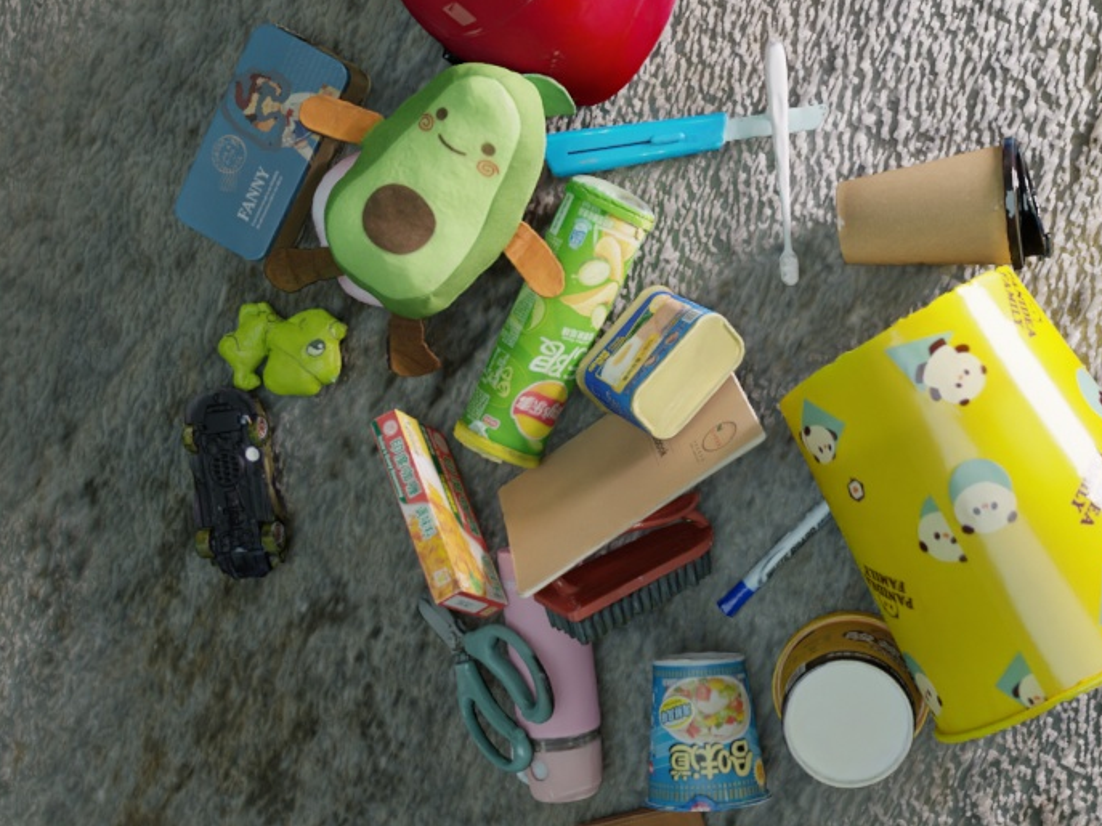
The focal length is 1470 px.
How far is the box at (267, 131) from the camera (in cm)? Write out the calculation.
Edge pixels: (317, 47), (213, 241)
Real size parallel to the image plane ≈ 17.1 cm
Size in the image = √((317 − 213)² + (241 − 47)²) = 220 px
Depth = focal length × real size / size in the image = 1470 × 17.1 / 220 = 114.3 cm
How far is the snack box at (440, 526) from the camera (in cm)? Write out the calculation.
Edge pixels: (402, 411), (476, 617)
Real size parallel to the image plane ≈ 16.5 cm
Size in the image = √((476 − 402)² + (617 − 411)²) = 219 px
Depth = focal length × real size / size in the image = 1470 × 16.5 / 219 = 110.8 cm
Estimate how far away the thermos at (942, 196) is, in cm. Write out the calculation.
Edge pixels: (840, 249), (1035, 198)
Real size parallel to the image plane ≈ 14.3 cm
Size in the image = √((1035 − 840)² + (249 − 198)²) = 202 px
Depth = focal length × real size / size in the image = 1470 × 14.3 / 202 = 104.1 cm
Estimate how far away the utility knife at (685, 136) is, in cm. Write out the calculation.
Edge pixels: (545, 156), (822, 122)
Real size parallel to the image plane ≈ 21.0 cm
Size in the image = √((822 − 545)² + (156 − 122)²) = 279 px
Depth = focal length × real size / size in the image = 1470 × 21.0 / 279 = 110.6 cm
